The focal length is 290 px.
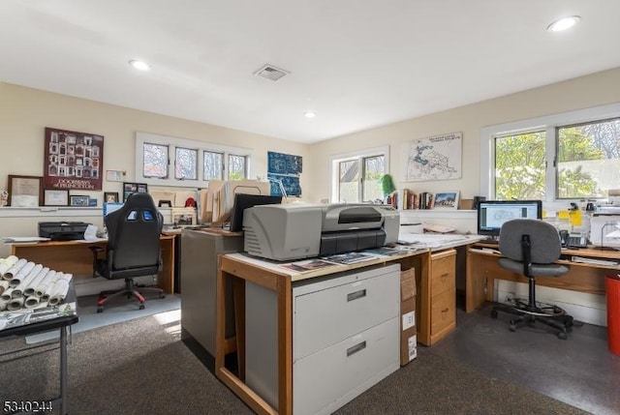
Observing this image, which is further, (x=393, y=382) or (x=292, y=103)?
(x=292, y=103)

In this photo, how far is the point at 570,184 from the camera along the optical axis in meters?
2.90

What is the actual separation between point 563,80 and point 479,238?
5.76ft

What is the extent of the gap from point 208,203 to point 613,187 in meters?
3.58

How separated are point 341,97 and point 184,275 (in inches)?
98.9

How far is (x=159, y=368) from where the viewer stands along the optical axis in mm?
1879

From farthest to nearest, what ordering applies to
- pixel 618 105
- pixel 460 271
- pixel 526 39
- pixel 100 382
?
pixel 460 271 > pixel 618 105 > pixel 526 39 > pixel 100 382

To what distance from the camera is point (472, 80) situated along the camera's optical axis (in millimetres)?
2887

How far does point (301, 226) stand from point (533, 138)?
10.2 feet

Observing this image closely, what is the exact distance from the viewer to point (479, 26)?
2041mm

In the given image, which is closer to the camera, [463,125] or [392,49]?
[392,49]

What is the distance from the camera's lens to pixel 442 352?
82.2 inches

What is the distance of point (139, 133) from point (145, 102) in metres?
0.48

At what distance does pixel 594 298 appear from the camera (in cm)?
265

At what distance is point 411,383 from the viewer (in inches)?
67.7

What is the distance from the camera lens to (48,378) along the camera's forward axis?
5.66 feet

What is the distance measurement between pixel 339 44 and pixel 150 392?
267 centimetres

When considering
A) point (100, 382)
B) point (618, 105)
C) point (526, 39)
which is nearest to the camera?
point (100, 382)

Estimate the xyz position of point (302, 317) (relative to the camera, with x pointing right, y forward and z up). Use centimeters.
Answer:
(-3, 131, -50)

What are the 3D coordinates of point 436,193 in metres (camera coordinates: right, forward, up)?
(1.66, 3.79, 0.18)

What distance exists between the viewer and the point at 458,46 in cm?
229

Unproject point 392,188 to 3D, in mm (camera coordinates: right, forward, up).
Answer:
(1211, 4223, 283)

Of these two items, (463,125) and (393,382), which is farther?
(463,125)
